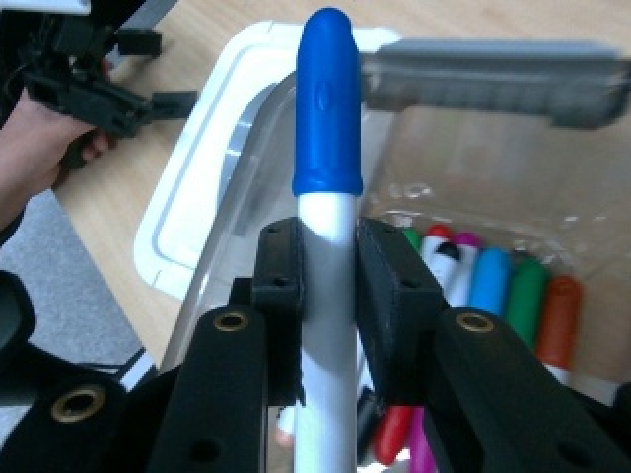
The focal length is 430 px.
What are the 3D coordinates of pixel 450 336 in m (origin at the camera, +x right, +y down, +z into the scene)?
(0.021, 0.016, 0.070)

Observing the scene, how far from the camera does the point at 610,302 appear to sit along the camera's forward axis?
0.235 metres

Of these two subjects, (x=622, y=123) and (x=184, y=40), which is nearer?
(x=622, y=123)

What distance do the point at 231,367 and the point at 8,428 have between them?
1.418 m

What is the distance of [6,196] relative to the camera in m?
0.347

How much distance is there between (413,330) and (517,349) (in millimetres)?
17

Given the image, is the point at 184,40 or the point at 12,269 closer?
the point at 184,40

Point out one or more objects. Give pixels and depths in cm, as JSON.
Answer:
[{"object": "blue-capped marker", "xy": [326, 127], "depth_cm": 10.6}, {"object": "marker box", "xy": [497, 79], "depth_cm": 16.1}]

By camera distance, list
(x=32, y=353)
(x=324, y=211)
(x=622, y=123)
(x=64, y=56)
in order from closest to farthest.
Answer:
(x=324, y=211) < (x=622, y=123) < (x=64, y=56) < (x=32, y=353)

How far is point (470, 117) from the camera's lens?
18.5 centimetres

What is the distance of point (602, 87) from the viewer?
0.481ft

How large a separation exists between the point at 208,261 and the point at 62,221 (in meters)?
1.332

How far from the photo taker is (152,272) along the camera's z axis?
1.066 feet

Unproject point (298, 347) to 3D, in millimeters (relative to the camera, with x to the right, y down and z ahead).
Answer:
(-3, 21, 80)

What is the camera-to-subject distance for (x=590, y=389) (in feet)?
0.744

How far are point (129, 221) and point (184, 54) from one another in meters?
0.171

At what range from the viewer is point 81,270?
1.187m

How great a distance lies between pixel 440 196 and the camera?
0.280 metres
